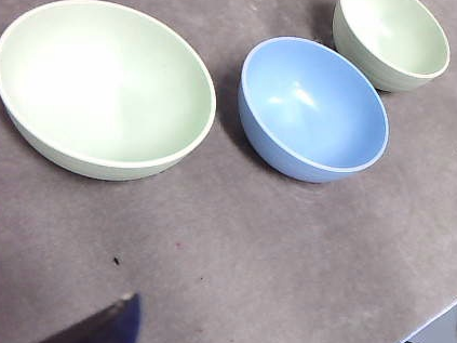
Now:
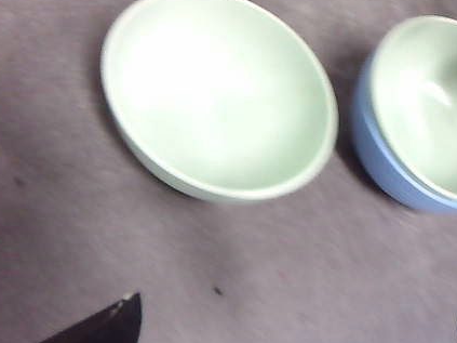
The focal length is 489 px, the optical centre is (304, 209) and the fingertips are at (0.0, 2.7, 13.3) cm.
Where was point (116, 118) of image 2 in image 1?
[10, 113]
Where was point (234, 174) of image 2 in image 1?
[131, 151]
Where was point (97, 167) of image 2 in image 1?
out of view
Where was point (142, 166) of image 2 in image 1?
[39, 154]
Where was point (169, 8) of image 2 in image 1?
[56, 16]
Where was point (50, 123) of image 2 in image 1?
out of view
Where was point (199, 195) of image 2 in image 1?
[97, 174]
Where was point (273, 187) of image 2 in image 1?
[168, 157]
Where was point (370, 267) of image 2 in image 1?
[264, 235]
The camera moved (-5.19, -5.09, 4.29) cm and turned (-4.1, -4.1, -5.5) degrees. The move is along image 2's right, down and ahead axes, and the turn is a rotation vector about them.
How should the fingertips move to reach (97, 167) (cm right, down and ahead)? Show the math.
Same point in image 1: out of view, so can't triangulate
Depth ~ 29.9 cm
Right of the camera ~ -12.5 cm
Down from the camera ~ -2.6 cm
Offset = (right, down, depth) - fingertips = (-12.5, -2.6, 29.9) - (0.0, 2.7, 13.3) = (-12.5, -5.3, 16.6) cm
Between the fingers? no
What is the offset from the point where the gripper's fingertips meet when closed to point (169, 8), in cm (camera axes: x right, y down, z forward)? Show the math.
Same point in image 1: (56, 16)
Lens distortion: small
Corrected for the turn = (56, 16) rotated by (4.1, 4.1, 5.5) degrees = (112, -40)
Parallax in x = 112 - 169 = -57 px
Pixels from centre = 112 - 304 = -192 px
Depth = (focal length * move right - pixels from centre * move ahead) / parallax = (489 * (-5.19) - (-192) * 4.29) / (-57) = (-2537.91 - (-823.68)) / (-57) = -1714.23 / (-57) = 30.1 cm
Right of the camera = (x - centre x) * depth / focal length = (169 - 304) * 30.1 / 489 = -8.3 cm
Down from the camera = (y - centre y) * depth / focal length = (8 - 209) * 30.1 / 489 = -12.4 cm
Offset = (right, down, depth) - fingertips = (-8.3, -12.4, 30.1) - (0.0, 2.7, 13.3) = (-8.3, -15.1, 16.8) cm
Between the fingers? no
